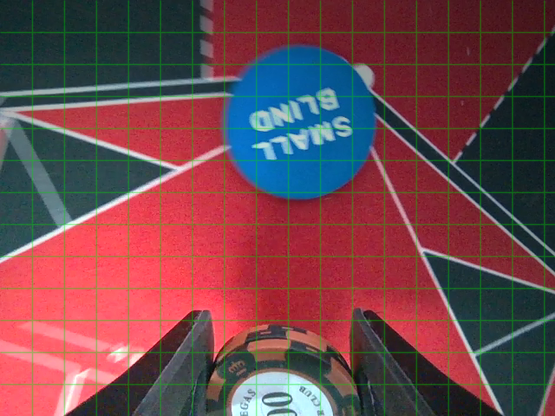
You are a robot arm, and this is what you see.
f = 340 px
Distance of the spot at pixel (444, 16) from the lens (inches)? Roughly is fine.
4 in
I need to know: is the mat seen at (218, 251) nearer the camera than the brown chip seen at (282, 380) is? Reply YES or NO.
NO
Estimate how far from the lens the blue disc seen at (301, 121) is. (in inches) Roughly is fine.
4 in
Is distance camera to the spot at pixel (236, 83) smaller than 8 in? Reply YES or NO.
YES
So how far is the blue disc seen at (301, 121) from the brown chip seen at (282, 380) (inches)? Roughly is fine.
3 in
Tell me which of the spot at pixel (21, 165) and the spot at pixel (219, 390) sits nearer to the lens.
The spot at pixel (219, 390)
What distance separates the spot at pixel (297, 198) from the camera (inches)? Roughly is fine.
4 in
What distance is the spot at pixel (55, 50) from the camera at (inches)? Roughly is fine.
4 in
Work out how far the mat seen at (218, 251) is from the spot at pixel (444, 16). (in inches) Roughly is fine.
4 in
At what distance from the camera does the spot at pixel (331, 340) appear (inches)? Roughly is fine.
5 in
